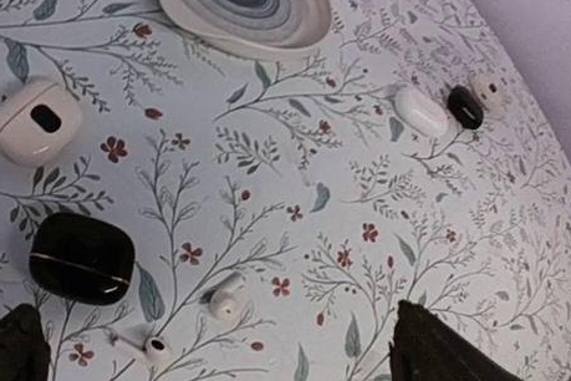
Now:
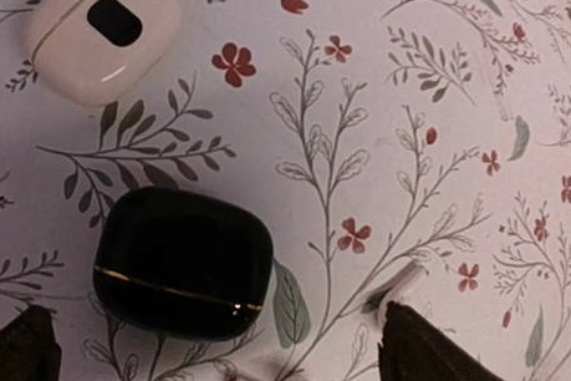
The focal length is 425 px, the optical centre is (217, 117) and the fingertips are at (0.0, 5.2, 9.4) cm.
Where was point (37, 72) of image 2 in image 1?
out of view
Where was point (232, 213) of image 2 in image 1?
[112, 230]
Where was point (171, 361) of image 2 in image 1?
[75, 326]
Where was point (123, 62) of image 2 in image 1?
[48, 143]
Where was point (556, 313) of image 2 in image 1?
[370, 319]
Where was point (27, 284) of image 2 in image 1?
out of view
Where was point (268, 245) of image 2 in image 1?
[132, 251]
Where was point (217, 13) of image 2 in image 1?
[104, 118]
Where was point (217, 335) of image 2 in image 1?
[104, 301]
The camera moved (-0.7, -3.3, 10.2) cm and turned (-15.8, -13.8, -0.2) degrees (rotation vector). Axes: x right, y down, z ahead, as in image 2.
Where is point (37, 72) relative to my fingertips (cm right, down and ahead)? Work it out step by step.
In image 1: out of view, so can't triangulate
Depth ≈ 13.3 cm
Right of the camera ≈ -6.0 cm
Down from the camera ≈ -1.5 cm
From the fingertips = (right, down, depth) - fingertips = (-6.0, -1.5, 13.3) - (0.0, 5.2, 9.4) = (-6.0, -6.7, 3.9) cm
Would closing now pinch that exact spot? no
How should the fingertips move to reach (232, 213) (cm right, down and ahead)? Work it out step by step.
In image 1: (112, 230)
Lens distortion: small
Corrected for the turn = (112, 230) rotated by (15.8, 13.8, 0.2) degrees = (219, 108)
Parallax in y = 108 - 213 = -105 px
Pixels from centre = 108 - 117 = -9 px
Depth = (focal length × move down - pixels from centre × move ahead) / parallax = (425 × (-3.3) - (-9) × 10.2) / (-105) = (-1402.5 - (-91.8)) / (-105) = -1310.7 / (-105) = 12.5 cm
Right of the camera = (x - centre x) × depth / focal length = (232 - 217) × 12.5 / 425 = 0.4 cm
Down from the camera = (y - centre y) × depth / focal length = (213 - 117) × 12.5 / 425 = 2.8 cm
From the fingertips = (right, down, depth) - fingertips = (0.4, 2.8, 12.5) - (0.0, 5.2, 9.4) = (0.4, -2.4, 3.1) cm
Would closing now pinch that exact spot? no
